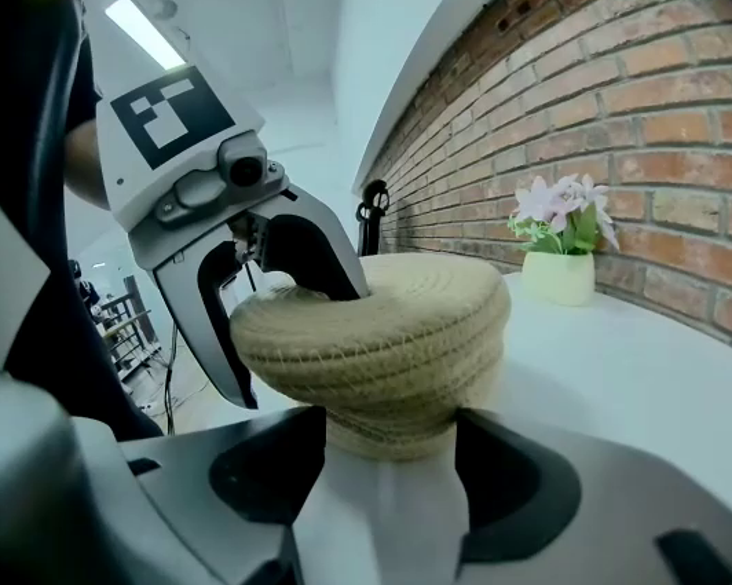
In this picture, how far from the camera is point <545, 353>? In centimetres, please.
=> 16.7 cm
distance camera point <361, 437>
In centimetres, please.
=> 10.3 cm
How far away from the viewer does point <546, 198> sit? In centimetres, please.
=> 23.1 cm
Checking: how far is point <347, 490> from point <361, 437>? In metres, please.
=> 0.042 m
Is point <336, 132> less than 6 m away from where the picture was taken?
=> yes
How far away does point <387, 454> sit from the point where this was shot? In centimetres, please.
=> 10.4 cm
